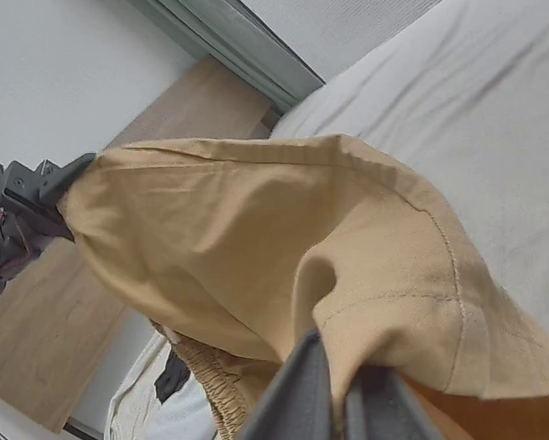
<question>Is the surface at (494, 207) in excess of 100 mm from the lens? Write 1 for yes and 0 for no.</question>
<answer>1</answer>
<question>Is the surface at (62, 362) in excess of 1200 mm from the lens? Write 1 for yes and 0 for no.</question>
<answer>0</answer>
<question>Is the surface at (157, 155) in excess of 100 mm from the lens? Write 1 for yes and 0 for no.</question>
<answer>1</answer>
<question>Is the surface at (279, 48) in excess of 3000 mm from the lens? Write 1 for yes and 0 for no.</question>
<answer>0</answer>
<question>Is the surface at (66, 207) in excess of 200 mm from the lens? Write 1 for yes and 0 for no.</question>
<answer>1</answer>
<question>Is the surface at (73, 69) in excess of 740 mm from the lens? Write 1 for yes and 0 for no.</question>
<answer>1</answer>
